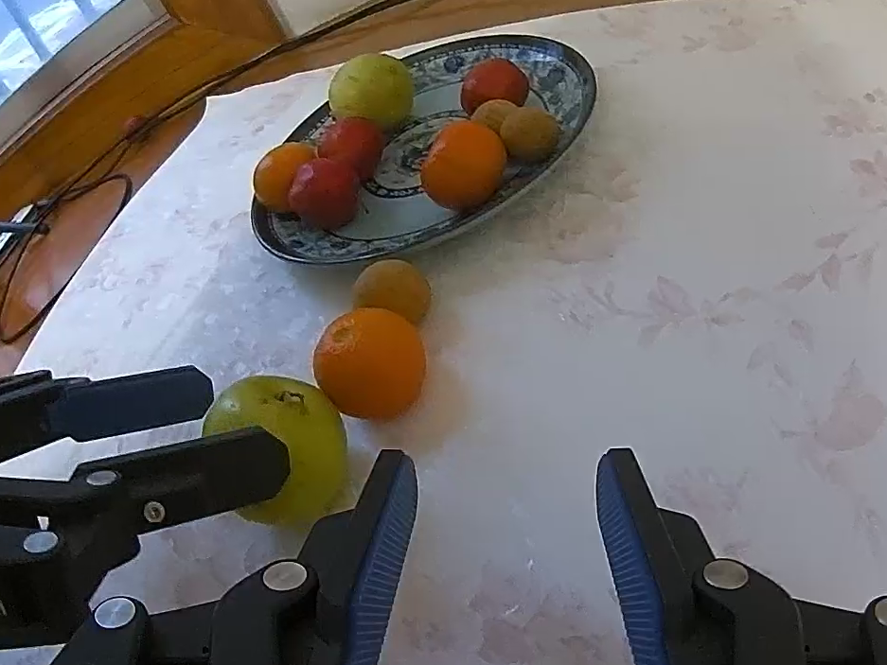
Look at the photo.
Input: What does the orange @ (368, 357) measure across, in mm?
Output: ~36mm
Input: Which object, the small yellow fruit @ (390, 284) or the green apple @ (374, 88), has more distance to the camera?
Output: the green apple
